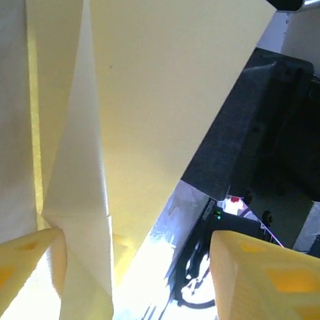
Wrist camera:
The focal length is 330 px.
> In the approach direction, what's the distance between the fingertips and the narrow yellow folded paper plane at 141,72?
About 1.0 inches
